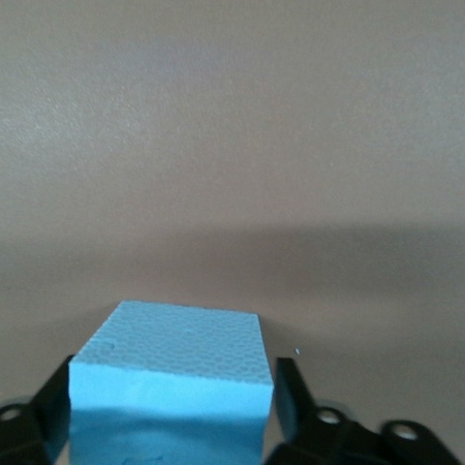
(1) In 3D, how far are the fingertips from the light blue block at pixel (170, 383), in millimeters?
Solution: 56 mm
